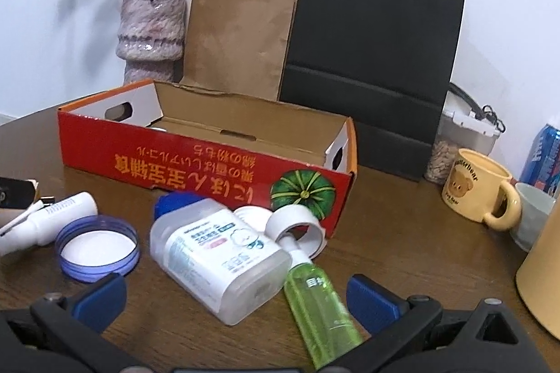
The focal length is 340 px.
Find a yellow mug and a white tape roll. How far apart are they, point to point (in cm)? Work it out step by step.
Yellow mug: at (478, 185), depth ≈ 38.2 cm
White tape roll: at (288, 218), depth ≈ 26.8 cm
Gap across the image ≈ 29.4 cm
Depth gap = 38.2 - 26.8 = 11.4 cm
Straight-line distance = sqrt(gap across the image^2 + depth gap^2) = sqrt(29.4^2 + 11.4^2) = 31.5 cm
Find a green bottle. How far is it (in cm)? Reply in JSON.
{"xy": [328, 330], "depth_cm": 18.7}
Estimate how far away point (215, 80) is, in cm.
60.3
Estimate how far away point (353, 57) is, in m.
0.46
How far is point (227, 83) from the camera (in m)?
0.59
